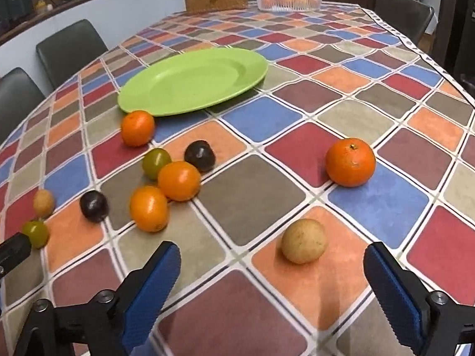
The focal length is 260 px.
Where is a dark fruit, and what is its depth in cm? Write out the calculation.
Position in the image: (200, 155)
Edges: (188, 145), (214, 165)
Apparent size = √((214 − 188)² + (165 − 145)²) = 33 px
Physical size ≈ 2.8 cm
Distance = focal length × physical size ÷ apparent size = 260 × 2.8 ÷ 33 = 22.1 cm
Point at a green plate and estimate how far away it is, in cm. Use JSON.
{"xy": [193, 80], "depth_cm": 35.6}
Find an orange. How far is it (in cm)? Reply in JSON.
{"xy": [179, 179], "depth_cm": 18.2}
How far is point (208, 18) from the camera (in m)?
0.769
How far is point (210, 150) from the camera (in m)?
0.213
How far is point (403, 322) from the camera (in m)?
0.068
